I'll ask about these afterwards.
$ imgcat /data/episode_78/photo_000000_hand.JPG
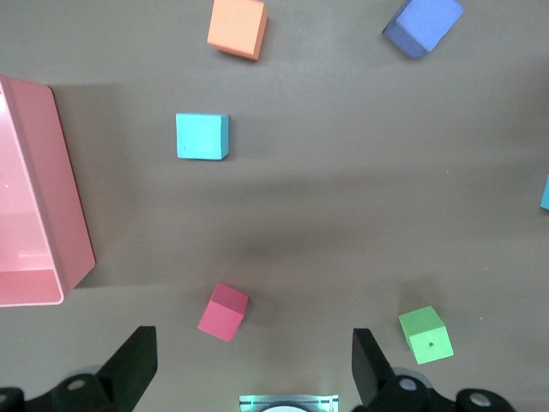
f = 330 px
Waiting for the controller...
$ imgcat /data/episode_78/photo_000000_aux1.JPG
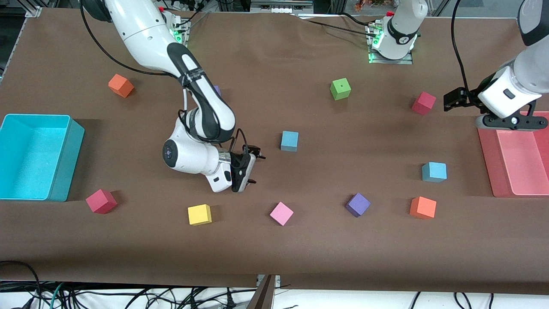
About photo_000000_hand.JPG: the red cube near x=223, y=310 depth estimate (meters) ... 0.53
